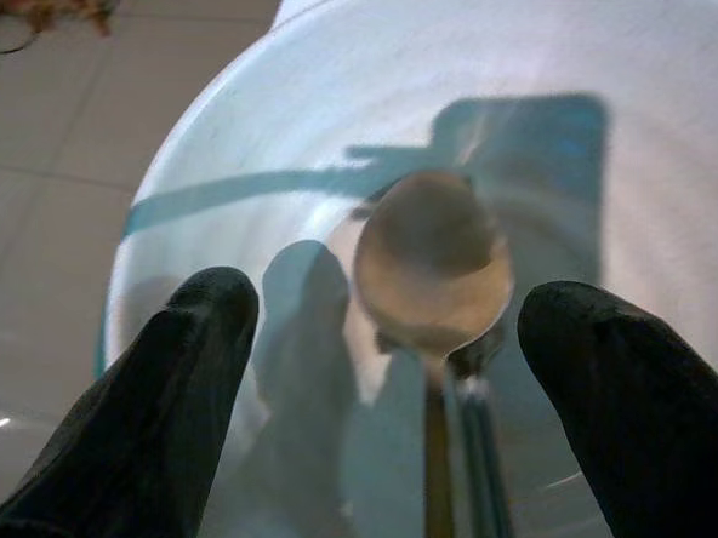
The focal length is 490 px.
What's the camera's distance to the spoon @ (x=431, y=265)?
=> About 4.9 in.
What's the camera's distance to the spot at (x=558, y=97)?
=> About 5.5 in.
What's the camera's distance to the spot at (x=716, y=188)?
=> About 5.0 in.
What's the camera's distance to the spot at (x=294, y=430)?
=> About 5.3 in.
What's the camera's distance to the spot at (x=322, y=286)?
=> About 5.9 in.
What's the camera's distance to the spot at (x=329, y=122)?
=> About 6.0 in.
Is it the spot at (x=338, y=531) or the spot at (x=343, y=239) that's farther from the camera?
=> Looks like the spot at (x=343, y=239).
